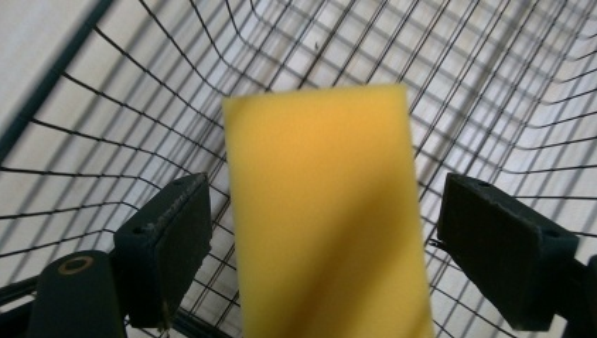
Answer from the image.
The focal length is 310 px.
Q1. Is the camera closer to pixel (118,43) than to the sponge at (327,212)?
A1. no

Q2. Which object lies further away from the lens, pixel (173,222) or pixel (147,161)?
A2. pixel (147,161)

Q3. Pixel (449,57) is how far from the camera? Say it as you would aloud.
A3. fifteen centimetres

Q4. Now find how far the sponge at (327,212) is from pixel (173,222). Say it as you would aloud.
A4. five centimetres

